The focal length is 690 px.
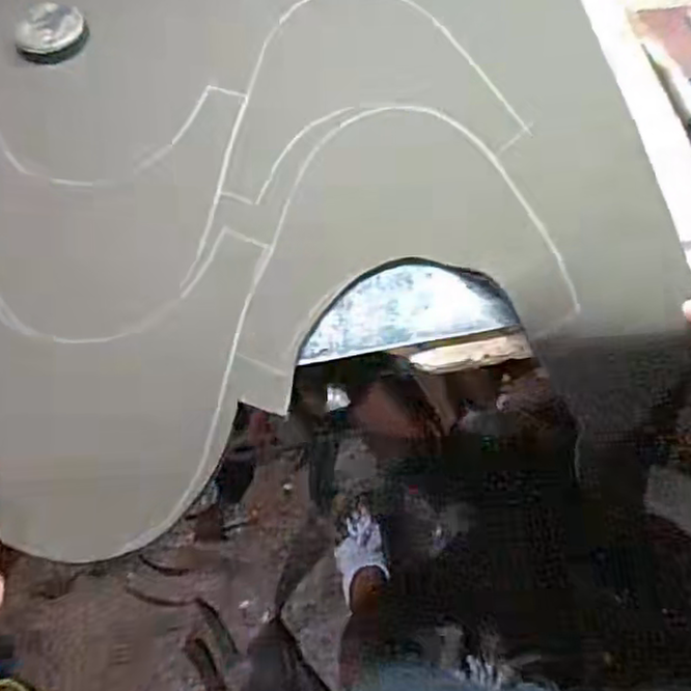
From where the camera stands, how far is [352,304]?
0.634 meters

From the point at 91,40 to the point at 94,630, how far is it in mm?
1130

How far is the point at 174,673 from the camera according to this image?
1404 millimetres

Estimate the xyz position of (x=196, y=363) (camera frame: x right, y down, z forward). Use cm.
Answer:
(-14.6, 1.6, 70.1)

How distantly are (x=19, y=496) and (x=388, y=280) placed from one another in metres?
0.376

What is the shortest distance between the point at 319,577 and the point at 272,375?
0.902 meters

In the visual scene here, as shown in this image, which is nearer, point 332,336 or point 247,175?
point 332,336

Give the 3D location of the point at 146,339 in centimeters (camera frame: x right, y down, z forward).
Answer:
(-19.2, -0.8, 69.4)

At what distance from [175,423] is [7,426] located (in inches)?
5.63

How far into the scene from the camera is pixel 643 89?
0.689m

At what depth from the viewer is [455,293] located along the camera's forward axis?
2.069ft

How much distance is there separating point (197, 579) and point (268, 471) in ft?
0.830

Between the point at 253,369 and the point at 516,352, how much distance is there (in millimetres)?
239

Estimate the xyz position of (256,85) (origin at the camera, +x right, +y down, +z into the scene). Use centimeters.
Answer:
(-9.3, -28.1, 73.6)

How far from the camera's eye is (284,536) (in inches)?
57.75

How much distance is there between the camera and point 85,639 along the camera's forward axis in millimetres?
1433

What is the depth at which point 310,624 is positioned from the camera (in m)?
1.394

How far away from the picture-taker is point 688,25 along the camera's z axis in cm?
75.5

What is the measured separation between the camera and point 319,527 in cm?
145.9
